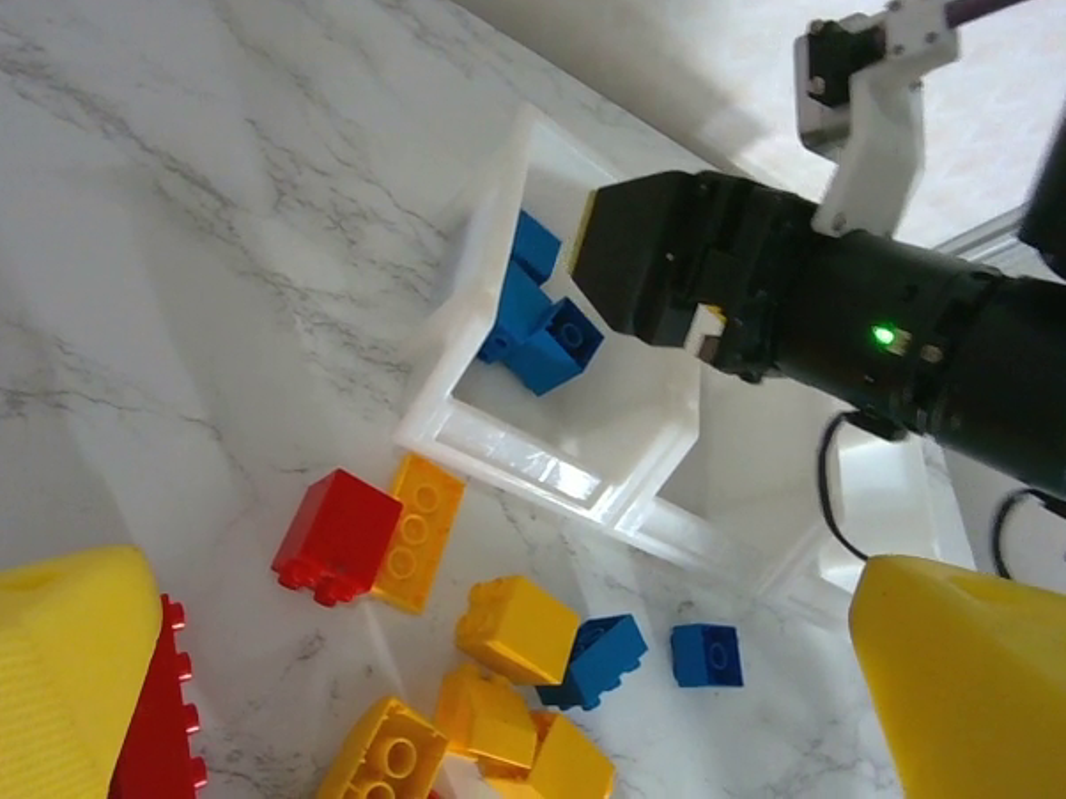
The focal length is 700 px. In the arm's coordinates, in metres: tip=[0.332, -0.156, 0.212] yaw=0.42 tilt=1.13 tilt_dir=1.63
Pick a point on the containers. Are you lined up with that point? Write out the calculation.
Containers: at (535, 472)
Going straight down, the gripper lands at: (183, 666)
Error right in the picture ≈ 0.136 m
Error up in the picture ≈ 0.094 m
Picture right, in the arm's axes = (cos(yaw), sin(yaw)) = (cos(0.42), sin(0.42)) = (0.913, 0.408)
Picture up, in the arm's axes = (-sin(yaw), cos(yaw)) = (-0.408, 0.913)
Move = error right × picture right + error up × picture up = 0.136 × (0.913, 0.408) + 0.094 × (-0.408, 0.913) = (0.086, 0.141) m
Target = tip + move = (0.332, -0.156) + (0.086, 0.141) = (0.418, -0.015) m
Length of the move = √(0.086² + 0.141²) = 0.165 m
Lined up (within 0.02 m)? 0.165 ≥ 0.02, so no
